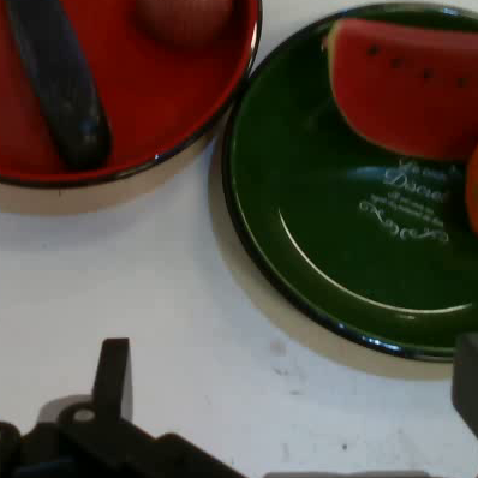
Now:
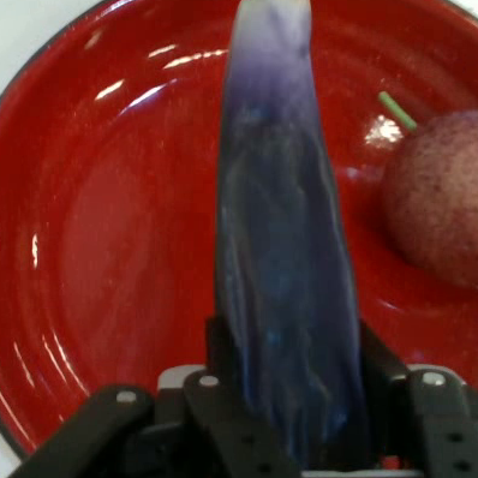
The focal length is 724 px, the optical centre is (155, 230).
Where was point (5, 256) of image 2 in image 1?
out of view
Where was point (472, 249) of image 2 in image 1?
[172, 8]
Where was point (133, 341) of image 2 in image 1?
out of view
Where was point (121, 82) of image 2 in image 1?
out of view
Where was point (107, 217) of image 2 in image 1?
out of view
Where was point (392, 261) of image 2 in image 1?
[148, 41]
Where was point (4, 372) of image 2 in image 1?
out of view
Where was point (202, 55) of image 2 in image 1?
out of view
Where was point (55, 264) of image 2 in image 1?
out of view
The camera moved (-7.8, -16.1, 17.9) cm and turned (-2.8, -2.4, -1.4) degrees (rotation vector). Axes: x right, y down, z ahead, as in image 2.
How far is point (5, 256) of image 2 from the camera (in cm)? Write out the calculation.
In image 1: out of view, so can't triangulate
Estimated depth ≈ 29.2 cm
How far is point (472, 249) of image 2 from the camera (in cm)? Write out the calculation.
In image 1: (172, 8)
Lens distortion: small
With the camera's turn undone = (172, 8) rotated by (2.8, 2.4, 1.4) degrees = (209, -31)
Parallax in y = -31 - 249 = -280 px
Pixels from centre = -31 - 230 = -261 px
Depth = (focal length · move down - pixels from centre · move ahead) / parallax = (724 · (-16.1) - (-261) · 17.9) / (-280) = (-11656.4 - (-4671.9)) / (-280) = -6984.5 / (-280) = 24.9 cm
